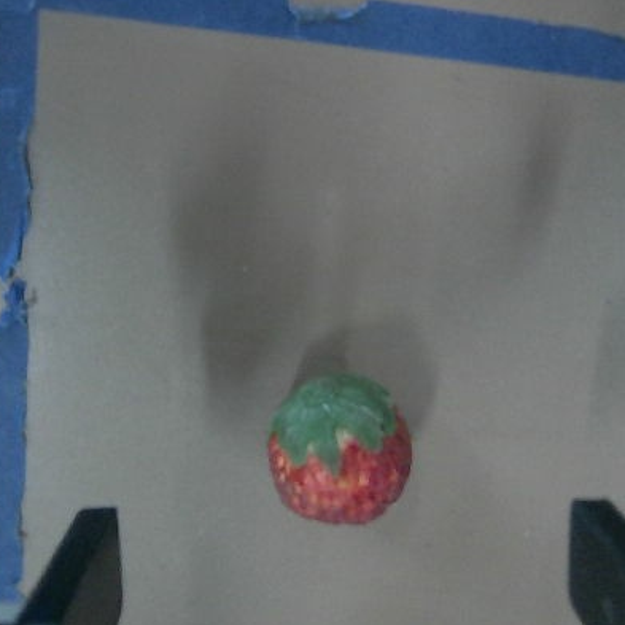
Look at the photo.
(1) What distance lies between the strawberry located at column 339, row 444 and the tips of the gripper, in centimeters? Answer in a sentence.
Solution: Distance from the claw tips to the strawberry located at column 339, row 444 is estimated at 2.0 cm.
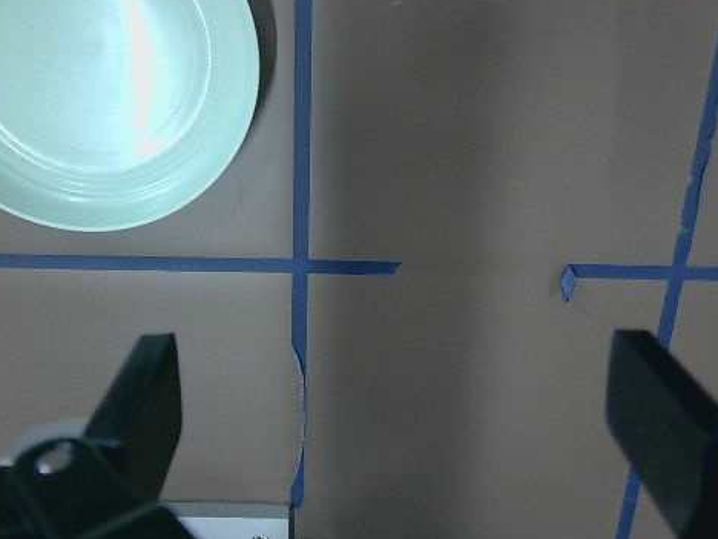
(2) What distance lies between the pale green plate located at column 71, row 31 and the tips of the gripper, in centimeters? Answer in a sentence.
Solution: Distance from the claw tips to the pale green plate located at column 71, row 31 is estimated at 31.1 cm.
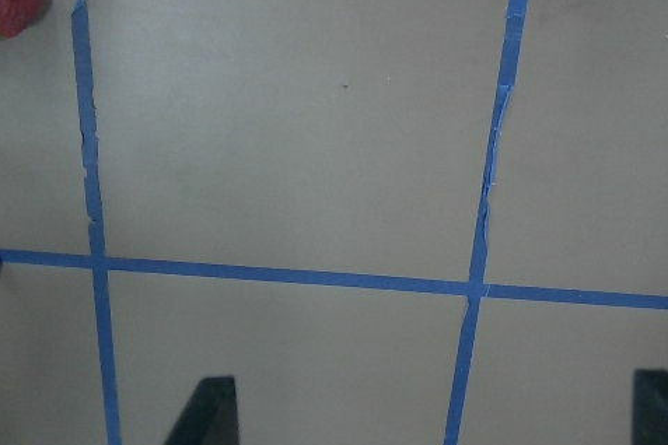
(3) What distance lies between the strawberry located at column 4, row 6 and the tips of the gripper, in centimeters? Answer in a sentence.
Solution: Distance from the claw tips to the strawberry located at column 4, row 6 is estimated at 31.2 cm.
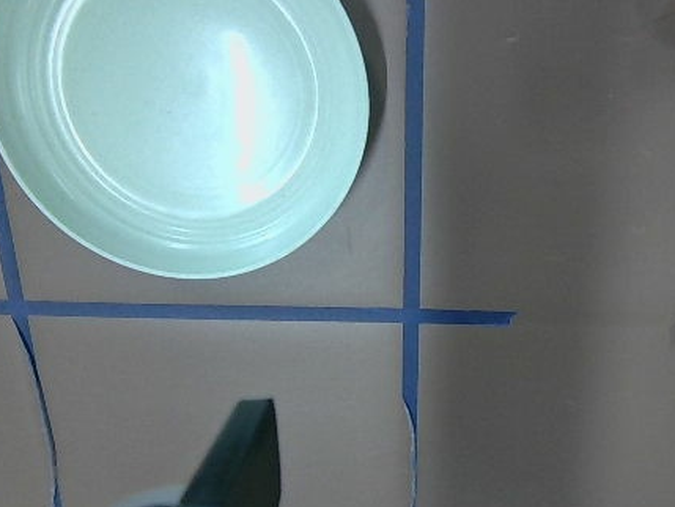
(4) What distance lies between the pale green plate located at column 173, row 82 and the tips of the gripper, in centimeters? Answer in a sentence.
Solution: Distance from the claw tips to the pale green plate located at column 173, row 82 is estimated at 30.6 cm.
